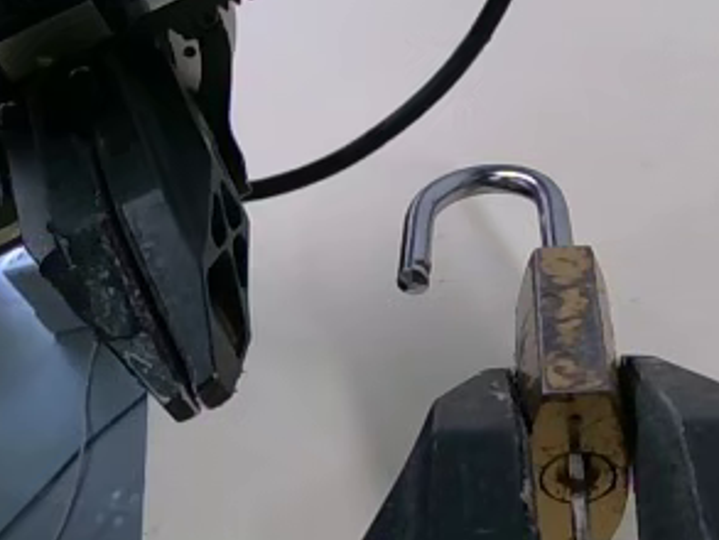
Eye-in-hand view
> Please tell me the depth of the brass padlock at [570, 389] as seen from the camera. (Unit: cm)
9.2
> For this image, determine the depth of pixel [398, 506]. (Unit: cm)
7.4
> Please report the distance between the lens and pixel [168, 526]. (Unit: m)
0.290
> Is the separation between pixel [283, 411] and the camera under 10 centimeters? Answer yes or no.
No.
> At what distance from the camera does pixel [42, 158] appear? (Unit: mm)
148
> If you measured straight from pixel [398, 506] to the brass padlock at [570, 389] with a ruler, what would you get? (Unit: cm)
2.6
